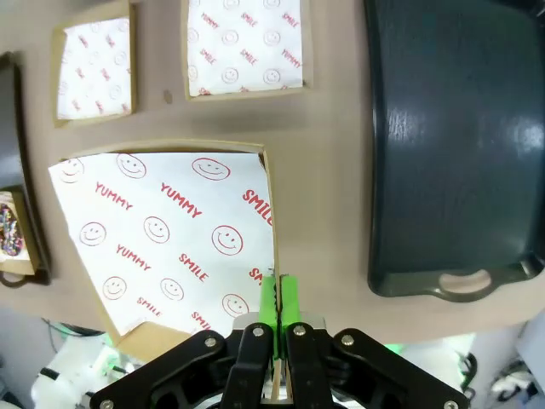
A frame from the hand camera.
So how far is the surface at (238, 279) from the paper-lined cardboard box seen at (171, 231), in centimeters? 4.3 cm
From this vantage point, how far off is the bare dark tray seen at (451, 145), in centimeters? 30.7 cm
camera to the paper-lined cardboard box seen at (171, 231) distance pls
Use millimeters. 156 mm
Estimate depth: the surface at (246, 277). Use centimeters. 15.7 cm
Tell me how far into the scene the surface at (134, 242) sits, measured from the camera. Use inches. 6.5 in
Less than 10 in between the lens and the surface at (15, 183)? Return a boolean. false
